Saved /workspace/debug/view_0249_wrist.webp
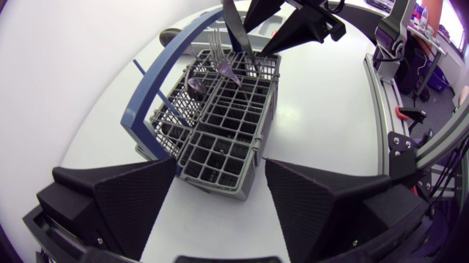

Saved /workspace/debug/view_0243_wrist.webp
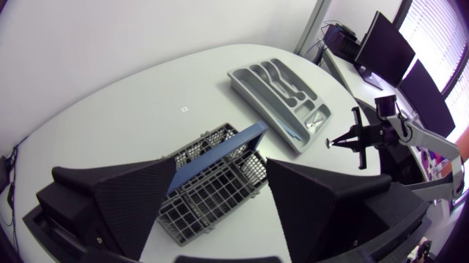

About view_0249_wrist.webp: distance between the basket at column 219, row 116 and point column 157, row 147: 89 millimetres
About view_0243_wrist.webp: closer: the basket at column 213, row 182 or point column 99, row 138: The basket at column 213, row 182
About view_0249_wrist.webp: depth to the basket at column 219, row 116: 199 millimetres
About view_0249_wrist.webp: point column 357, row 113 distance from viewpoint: 286 millimetres
